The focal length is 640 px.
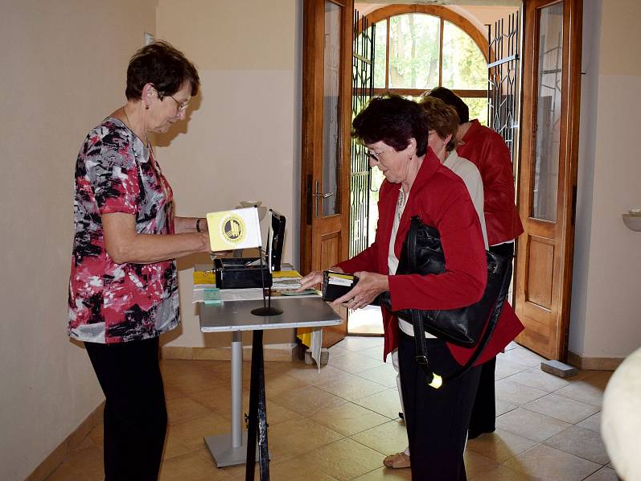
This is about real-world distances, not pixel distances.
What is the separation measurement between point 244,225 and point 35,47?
138cm

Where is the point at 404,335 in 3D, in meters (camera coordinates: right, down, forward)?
(0.25, 0.28, 1.91)

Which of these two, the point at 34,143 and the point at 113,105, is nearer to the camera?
the point at 34,143

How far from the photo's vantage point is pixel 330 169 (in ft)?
15.5

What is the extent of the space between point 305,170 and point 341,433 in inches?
72.3

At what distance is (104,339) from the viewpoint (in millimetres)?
1821

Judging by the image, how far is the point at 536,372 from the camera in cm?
432

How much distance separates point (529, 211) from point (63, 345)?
10.9ft

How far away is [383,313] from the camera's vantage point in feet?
7.03

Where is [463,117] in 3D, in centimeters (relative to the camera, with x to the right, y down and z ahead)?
(75, -64, 335)

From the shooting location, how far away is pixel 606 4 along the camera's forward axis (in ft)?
13.5

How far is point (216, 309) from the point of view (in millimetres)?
2188

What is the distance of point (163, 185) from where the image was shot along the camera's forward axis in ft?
6.40

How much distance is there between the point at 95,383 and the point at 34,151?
136cm

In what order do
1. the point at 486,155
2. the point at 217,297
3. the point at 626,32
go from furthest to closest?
the point at 626,32 > the point at 486,155 > the point at 217,297

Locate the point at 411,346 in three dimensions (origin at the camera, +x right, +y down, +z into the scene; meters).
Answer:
(0.27, 0.31, 1.87)

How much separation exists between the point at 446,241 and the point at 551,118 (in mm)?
3212

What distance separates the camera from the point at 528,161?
15.4 feet

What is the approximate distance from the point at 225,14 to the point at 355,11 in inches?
47.2

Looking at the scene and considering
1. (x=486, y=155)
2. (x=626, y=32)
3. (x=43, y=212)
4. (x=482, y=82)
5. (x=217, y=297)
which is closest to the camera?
(x=217, y=297)

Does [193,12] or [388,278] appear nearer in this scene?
[388,278]

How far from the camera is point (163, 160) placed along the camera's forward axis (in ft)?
14.3
